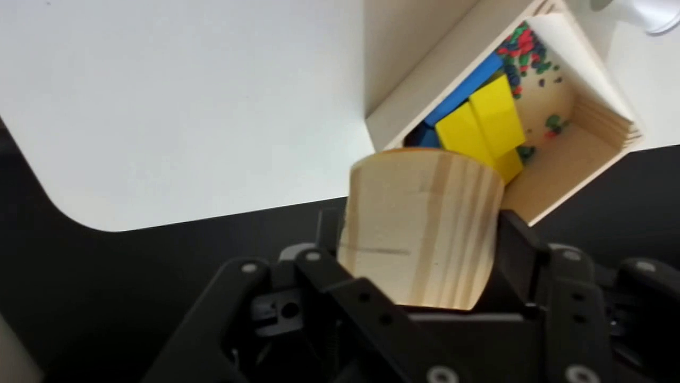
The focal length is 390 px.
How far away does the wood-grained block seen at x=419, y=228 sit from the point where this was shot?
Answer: approx. 16.1 centimetres
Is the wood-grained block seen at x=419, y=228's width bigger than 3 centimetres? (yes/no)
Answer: yes
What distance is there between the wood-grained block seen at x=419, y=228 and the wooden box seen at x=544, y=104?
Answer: approx. 20.8 centimetres
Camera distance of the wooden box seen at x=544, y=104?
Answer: approx. 30.4 centimetres
